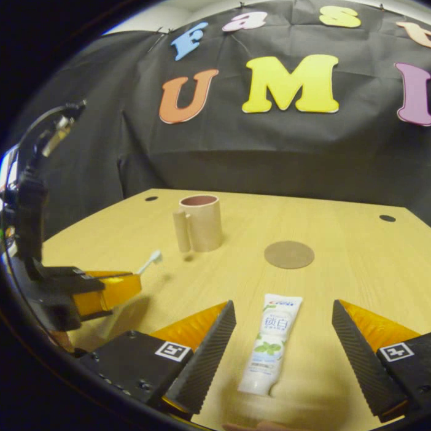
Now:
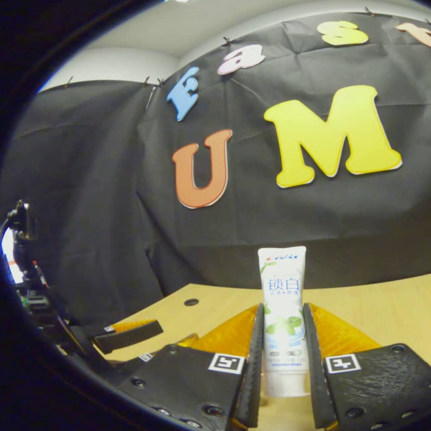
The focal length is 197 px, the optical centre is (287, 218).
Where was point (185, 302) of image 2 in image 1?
[146, 199]
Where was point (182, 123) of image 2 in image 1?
[179, 62]
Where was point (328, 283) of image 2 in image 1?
[263, 188]
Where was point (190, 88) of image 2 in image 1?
[194, 37]
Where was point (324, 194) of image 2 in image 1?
[275, 120]
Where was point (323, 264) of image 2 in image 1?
[261, 172]
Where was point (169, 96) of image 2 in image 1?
[174, 42]
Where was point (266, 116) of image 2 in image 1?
[248, 64]
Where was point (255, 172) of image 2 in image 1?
[227, 100]
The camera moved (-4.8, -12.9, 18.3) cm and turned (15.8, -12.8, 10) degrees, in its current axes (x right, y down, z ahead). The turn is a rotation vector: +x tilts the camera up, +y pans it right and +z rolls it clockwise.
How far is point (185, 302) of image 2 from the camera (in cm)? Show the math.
Same point in image 1: (146, 199)
Lens distortion: too large to triangulate
Depth ≈ 51.2 cm
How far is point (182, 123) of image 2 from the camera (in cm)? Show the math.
Same point in image 1: (179, 62)
Lens distortion: too large to triangulate
Depth ≈ 68.5 cm
